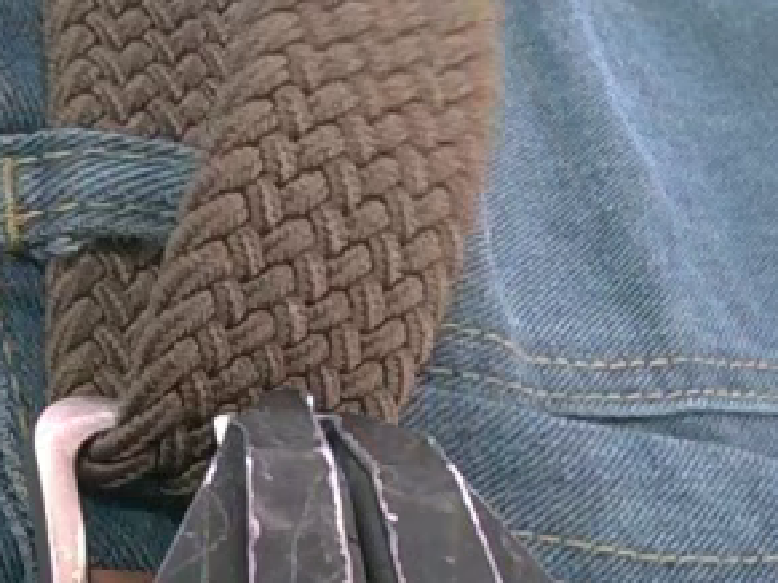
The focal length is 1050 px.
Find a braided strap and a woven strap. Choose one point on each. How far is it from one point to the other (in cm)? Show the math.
Braided strap: at (306, 274), depth ≈ 9.9 cm
Woven strap: at (316, 46), depth ≈ 10.6 cm
Difference in the image plane ≈ 2.3 cm
Depth difference = 10.6 - 9.9 = 0.7 cm
Total distance = √(difference in the image plane² + depth difference²) = √(2.3² + 0.7²) = 2.4 cm
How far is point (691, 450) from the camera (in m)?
0.149
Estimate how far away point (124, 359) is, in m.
0.106
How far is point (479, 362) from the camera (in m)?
0.136
